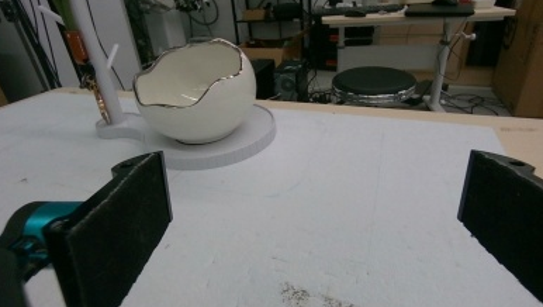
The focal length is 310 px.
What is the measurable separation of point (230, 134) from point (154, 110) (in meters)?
0.090

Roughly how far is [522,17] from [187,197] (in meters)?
2.267

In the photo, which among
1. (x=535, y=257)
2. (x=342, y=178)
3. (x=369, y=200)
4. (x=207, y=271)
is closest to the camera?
(x=535, y=257)

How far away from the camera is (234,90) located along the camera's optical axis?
313 millimetres

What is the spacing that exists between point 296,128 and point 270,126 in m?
0.039

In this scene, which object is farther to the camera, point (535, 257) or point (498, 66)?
point (498, 66)

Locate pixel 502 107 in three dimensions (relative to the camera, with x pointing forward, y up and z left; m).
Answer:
(1.878, 0.290, -1.469)

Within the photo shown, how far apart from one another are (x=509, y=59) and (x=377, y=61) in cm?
88.5

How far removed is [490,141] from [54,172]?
1.631ft

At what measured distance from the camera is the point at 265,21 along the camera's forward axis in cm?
290.5

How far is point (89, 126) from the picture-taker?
46.8 centimetres

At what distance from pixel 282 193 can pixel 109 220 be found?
22.5 cm

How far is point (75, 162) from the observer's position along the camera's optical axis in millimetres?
371

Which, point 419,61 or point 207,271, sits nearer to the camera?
point 207,271

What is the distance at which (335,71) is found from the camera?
289.9 cm

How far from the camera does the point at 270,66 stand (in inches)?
75.85

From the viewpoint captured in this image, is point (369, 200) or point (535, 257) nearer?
point (535, 257)

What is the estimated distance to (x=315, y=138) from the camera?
373 millimetres

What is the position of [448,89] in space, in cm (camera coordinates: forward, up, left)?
(217.8, 46.8, -129.0)

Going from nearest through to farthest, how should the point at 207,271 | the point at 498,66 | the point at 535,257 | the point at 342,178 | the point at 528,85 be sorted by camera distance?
the point at 535,257 → the point at 207,271 → the point at 342,178 → the point at 528,85 → the point at 498,66

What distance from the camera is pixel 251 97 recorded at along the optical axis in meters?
0.339

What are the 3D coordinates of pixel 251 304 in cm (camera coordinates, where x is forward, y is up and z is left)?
(19.2, -9.5, 1.3)

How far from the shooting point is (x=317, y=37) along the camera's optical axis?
2819 millimetres
